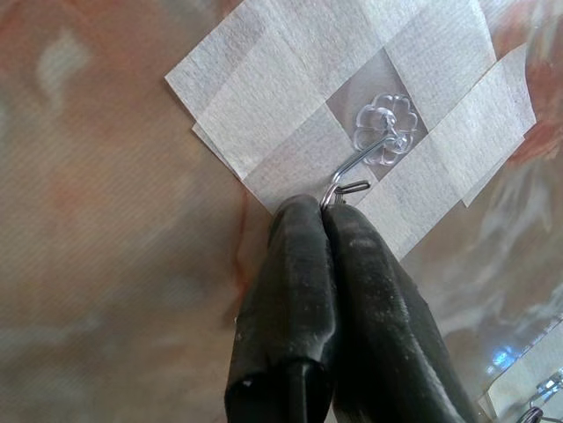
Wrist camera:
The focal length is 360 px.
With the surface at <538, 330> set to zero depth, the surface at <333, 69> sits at -3.8 inches.
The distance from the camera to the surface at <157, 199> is 3.9 inches.
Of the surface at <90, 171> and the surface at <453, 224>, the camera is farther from the surface at <453, 224>.
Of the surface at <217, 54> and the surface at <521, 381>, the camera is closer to the surface at <217, 54>.
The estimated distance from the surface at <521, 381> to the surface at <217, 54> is 9.7 inches.
